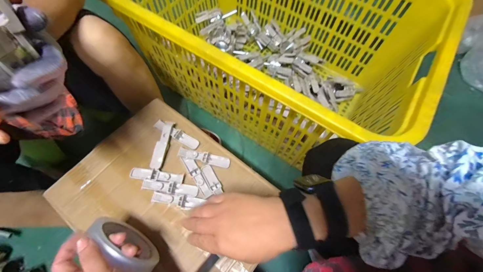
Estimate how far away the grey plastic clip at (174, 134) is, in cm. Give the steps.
Opposite edges: (154, 124), (199, 143)
Real span ≈ 10.0 cm
Apparent span = √((199 − 154)² + (143 − 124)²) = 49 px
Focal length ≈ 220 px
Distance from the camera = focal length × real span ÷ apparent span = 220 × 10.0 ÷ 49 = 44.9 cm
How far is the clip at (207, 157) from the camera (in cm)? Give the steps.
Opposite edges: (178, 150), (229, 164)
Real span ≈ 10.2 cm
Apparent span = √((229 − 178)² + (164 − 150)²) = 53 px
Distance from the camera = focal length × real span ÷ apparent span = 220 × 10.2 ÷ 53 = 42.3 cm
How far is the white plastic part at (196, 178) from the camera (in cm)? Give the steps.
Opposite edges: (185, 158), (208, 197)
Real span ≈ 8.5 cm
Apparent span = √((208 − 185)² + (197 − 158)²) = 45 px
Distance from the camera = focal length × real span ÷ apparent span = 220 × 8.5 ÷ 45 = 41.6 cm
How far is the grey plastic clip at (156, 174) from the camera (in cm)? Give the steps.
Opposite edges: (130, 172), (184, 177)
Real span ≈ 10.0 cm
Apparent span = √((184 − 130)² + (177 − 172)²) = 54 px
Distance from the camera = focal length × real span ÷ apparent span = 220 × 10.0 ÷ 54 = 40.7 cm
